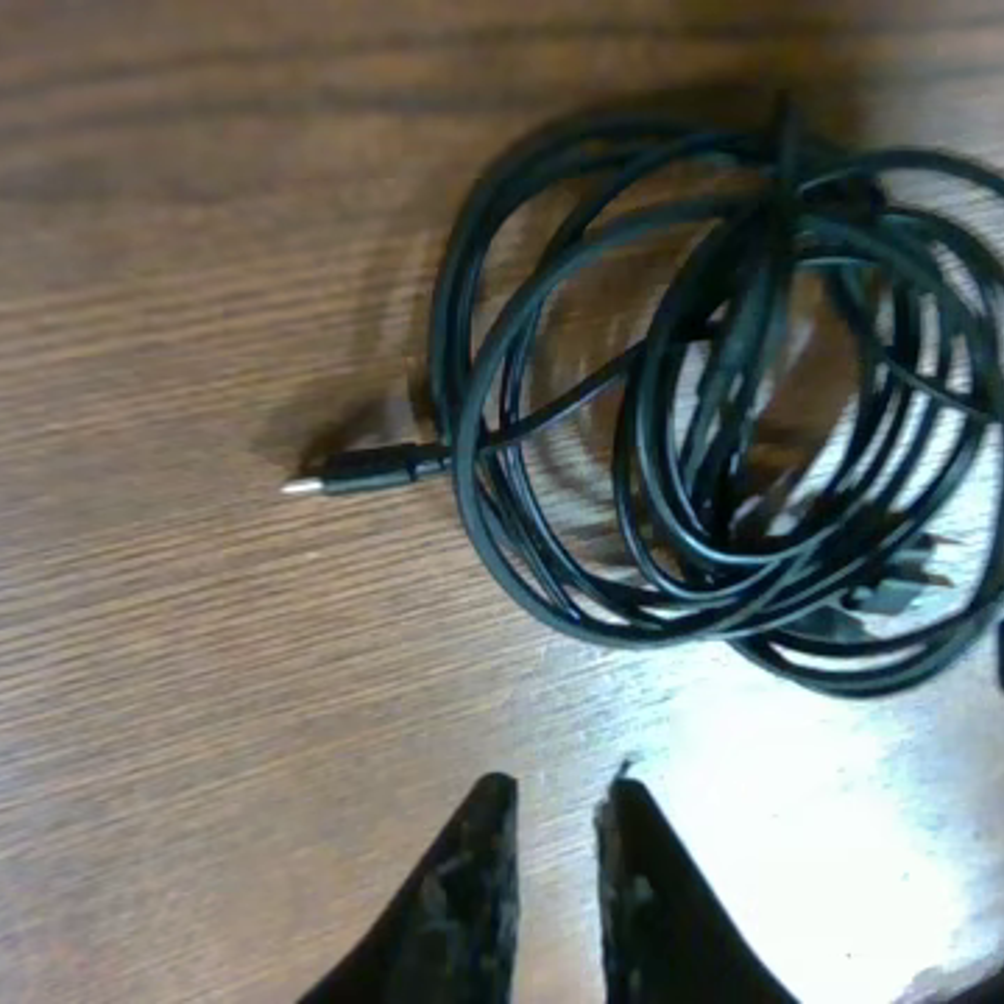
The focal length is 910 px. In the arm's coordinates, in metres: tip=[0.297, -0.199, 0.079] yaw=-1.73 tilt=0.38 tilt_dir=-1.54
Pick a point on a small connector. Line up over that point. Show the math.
Small connector: pixel (377, 469)
Spot straight below the gripper: (408, 514)
Error right in the picture ≈ -0.006 m
Error up in the picture ≈ 0.011 m
Picture right, in the arm's axes = (cos(yaw), sin(yaw)) = (cos(-1.73), sin(-1.73)) = (-0.159, -0.987)
Picture up, in the arm's axes = (-sin(yaw), cos(yaw)) = (0.987, -0.159)
Move = error right × picture right + error up × picture up = -0.006 × (-0.159, -0.987) + 0.011 × (0.987, -0.159) = (0.012, 0.004) m
New position = tip + move = (0.297, -0.199) + (0.012, 0.004) = (0.309, -0.195) m
Distance to move = √(0.012² + 0.004²) = 0.013 m
Lined up already (within 0.02 m)? 0.013 < 0.02, so yes
